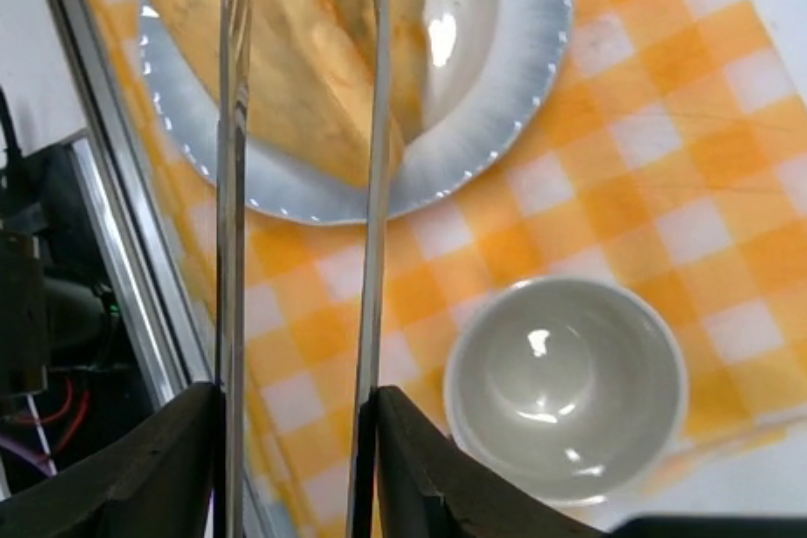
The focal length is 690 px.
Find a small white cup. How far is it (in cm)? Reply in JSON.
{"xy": [566, 386], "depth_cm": 30.3}
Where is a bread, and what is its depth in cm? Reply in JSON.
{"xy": [297, 55], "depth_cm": 27.6}
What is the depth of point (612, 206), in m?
0.320
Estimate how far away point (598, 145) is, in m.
0.322
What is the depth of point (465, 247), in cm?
33.6
